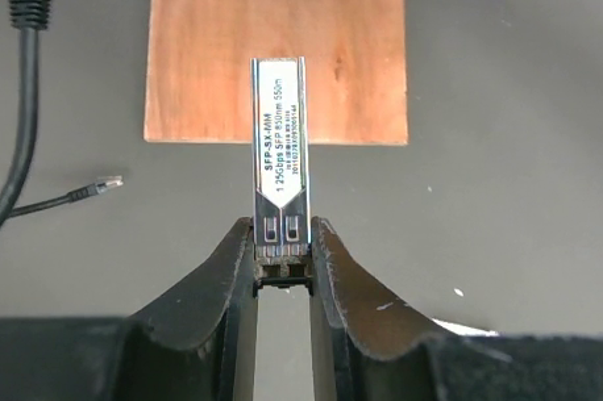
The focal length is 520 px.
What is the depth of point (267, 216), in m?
0.12
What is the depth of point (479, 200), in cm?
44.4
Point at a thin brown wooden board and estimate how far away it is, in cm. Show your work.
Position in the image: (225, 11)
Opposite edges: (149, 47), (404, 47)
Apparent size = 404 − 149 = 255 px
Real size ≈ 22.3 cm
Distance = focal length × real size ÷ apparent size = 520 × 22.3 ÷ 255 = 45.5 cm
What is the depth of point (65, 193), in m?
0.43
